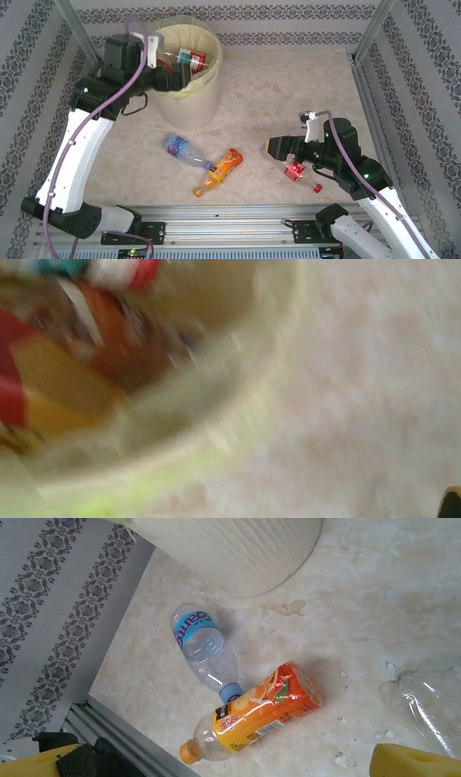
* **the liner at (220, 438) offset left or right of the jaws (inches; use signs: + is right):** 0.3
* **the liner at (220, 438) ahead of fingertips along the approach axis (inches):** 3.2
